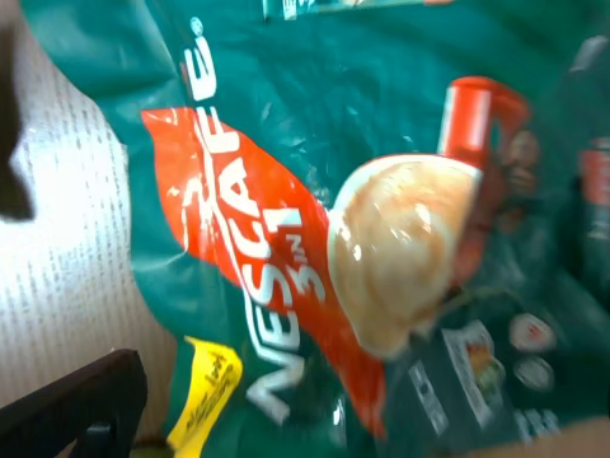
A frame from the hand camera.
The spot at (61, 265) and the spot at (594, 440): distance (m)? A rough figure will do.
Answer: 0.31 meters
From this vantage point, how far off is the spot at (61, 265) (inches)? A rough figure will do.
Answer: 8 inches
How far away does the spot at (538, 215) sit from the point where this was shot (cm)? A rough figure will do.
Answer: 13 centimeters
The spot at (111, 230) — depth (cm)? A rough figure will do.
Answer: 20 centimeters
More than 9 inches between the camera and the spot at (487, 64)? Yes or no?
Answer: no
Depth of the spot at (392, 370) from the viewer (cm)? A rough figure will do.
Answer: 12 centimeters
